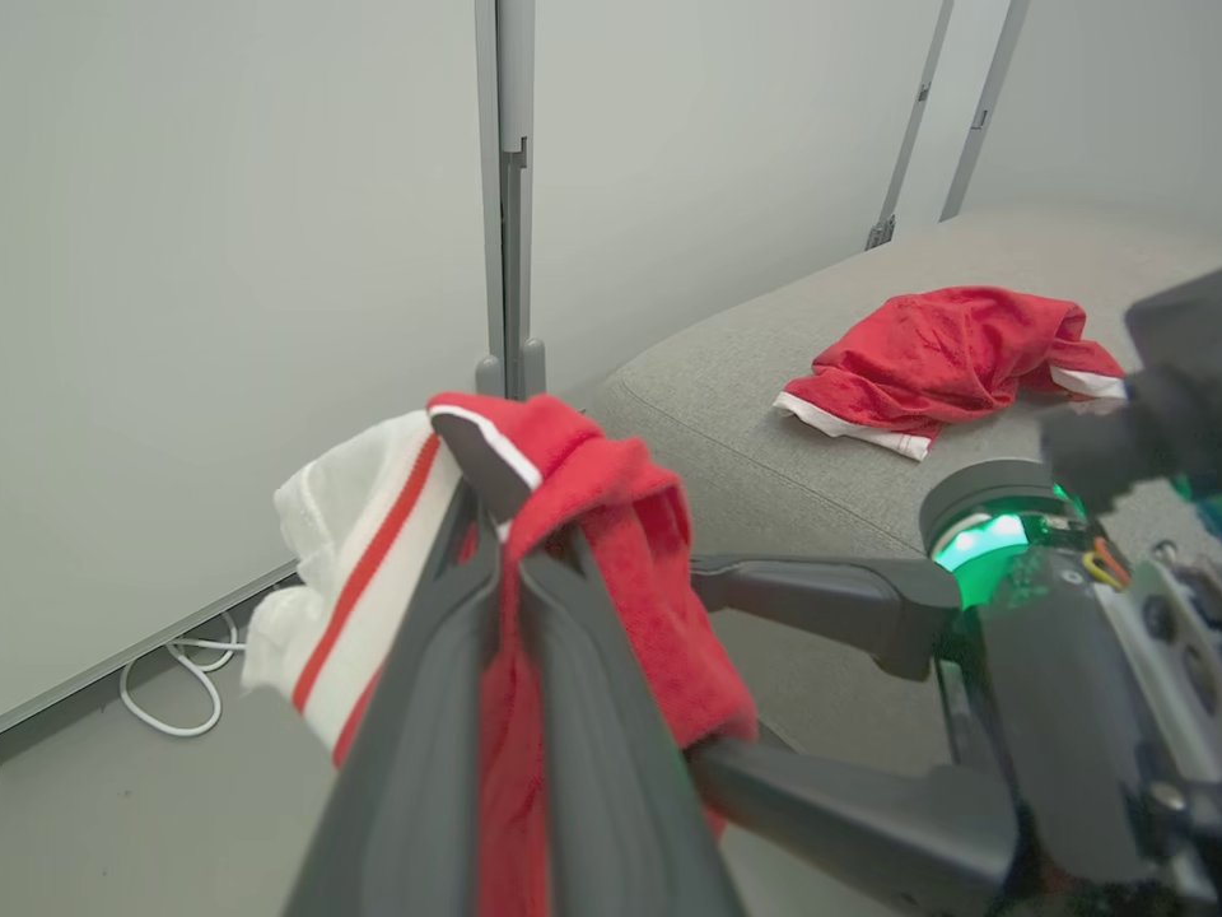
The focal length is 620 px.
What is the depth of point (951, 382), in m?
0.42
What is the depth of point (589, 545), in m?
0.10
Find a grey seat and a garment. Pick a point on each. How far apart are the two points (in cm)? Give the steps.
Grey seat: pixel (798, 492), depth ≈ 45.3 cm
Garment: pixel (957, 345), depth ≈ 42.8 cm
Difference across the image ≈ 14.7 cm
Depth difference = 45.3 − 42.8 = 2.5 cm
Distance = √(difference across the image² + depth difference²) = √(14.7² + 2.5²) = 14.9 cm
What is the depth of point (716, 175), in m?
0.95
